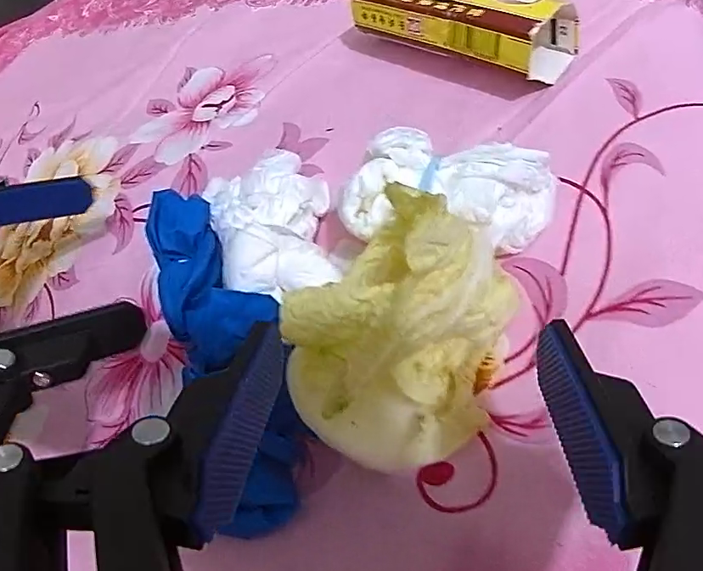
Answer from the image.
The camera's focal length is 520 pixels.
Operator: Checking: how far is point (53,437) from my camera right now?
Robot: Point (53,437) appears at a camera distance of 20.8 cm.
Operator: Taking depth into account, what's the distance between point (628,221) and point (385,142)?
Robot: A straight line from point (628,221) to point (385,142) would be 10.1 cm long.
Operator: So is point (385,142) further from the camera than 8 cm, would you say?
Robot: Yep
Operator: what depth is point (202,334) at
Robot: Point (202,334) appears at a camera distance of 18.3 cm.
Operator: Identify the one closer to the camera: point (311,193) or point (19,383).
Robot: Between point (311,193) and point (19,383), the one closer to the camera is point (19,383).
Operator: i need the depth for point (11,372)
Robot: The distance from the camera to point (11,372) comes out to 12.4 cm.
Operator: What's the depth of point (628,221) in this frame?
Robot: In this image, the depth of point (628,221) is roughly 18.4 cm.
